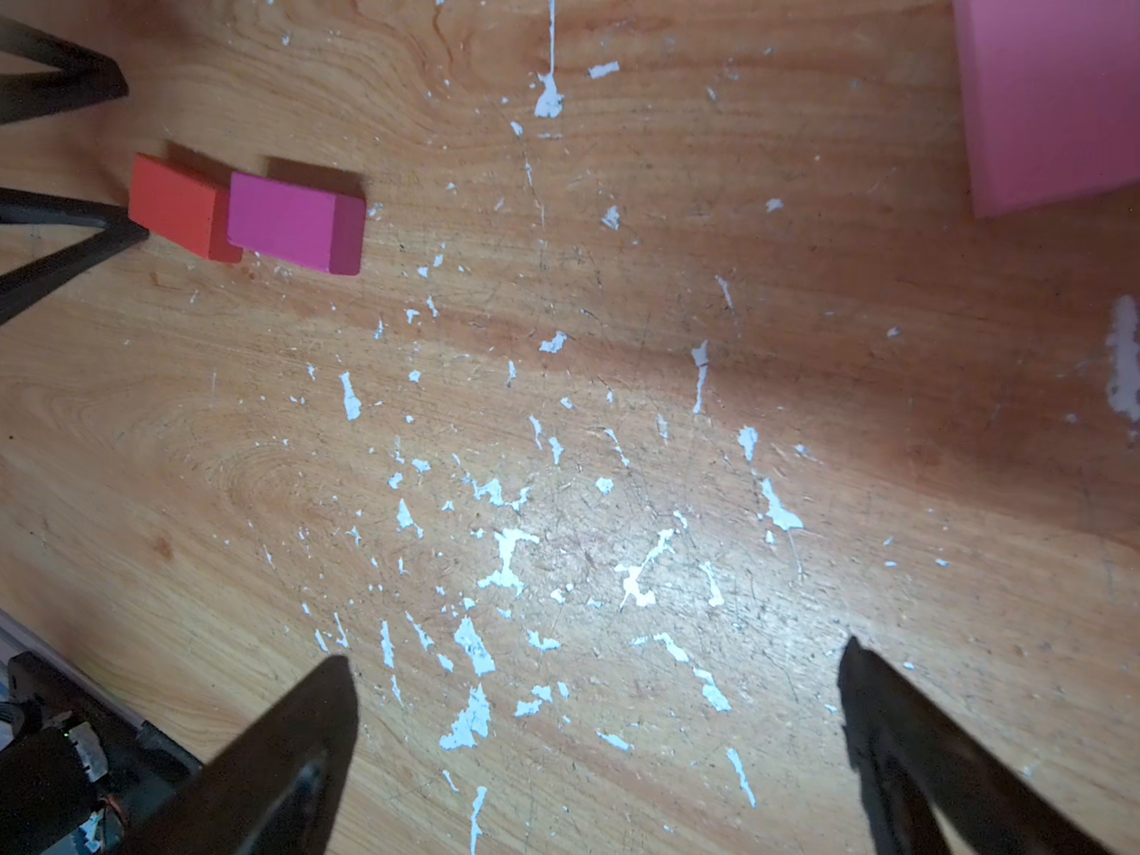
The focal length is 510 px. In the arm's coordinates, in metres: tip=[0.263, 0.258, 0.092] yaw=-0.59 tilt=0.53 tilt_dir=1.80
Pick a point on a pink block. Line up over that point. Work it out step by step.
Pink block: at (1049, 7)
Spot straight below the gripper: (698, 530)
Offset right in the image ≈ 0.077 m
Offset up in the image ≈ 0.128 m
Image right, in the arm's axes = (cos(yaw), sin(yaw)) = (cos(-0.59), sin(-0.59)) = (0.831, -0.556)
Image up, in the arm's axes = (-sin(yaw), cos(yaw)) = (0.556, 0.831)
Move = offset right * image right + offset up * image up = 0.077 * (0.831, -0.556) + 0.128 * (0.556, 0.831) = (0.135, 0.064) m
Target = tip + move = (0.263, 0.258) + (0.135, 0.064) = (0.398, 0.322) m
Distance to move = sqrt(0.135^2 + 0.064^2) = 0.149 m
Lined up before moving (within 0.02 m)? 0.149 >= 0.02, so no
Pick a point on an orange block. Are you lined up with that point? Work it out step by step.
Orange block: at (179, 202)
Spot straight below the gripper: (698, 530)
Offset right in the image ≈ -0.238 m
Offset up in the image ≈ 0.115 m
Image right, in the arm's axes = (cos(yaw), sin(yaw)) = (cos(-0.59), sin(-0.59)) = (0.831, -0.556)
Image up, in the arm's axes = (-sin(yaw), cos(yaw)) = (0.556, 0.831)
Move = offset right * image right + offset up * image up = -0.238 * (0.831, -0.556) + 0.115 * (0.556, 0.831) = (-0.134, 0.228) m
Target = tip + move = (0.263, 0.258) + (-0.134, 0.228) = (0.129, 0.486) m
Distance to move = sqrt((-0.134)^2 + 0.228^2) = 0.264 m
Lined up (within 0.02 m)? 0.264 >= 0.02, so no
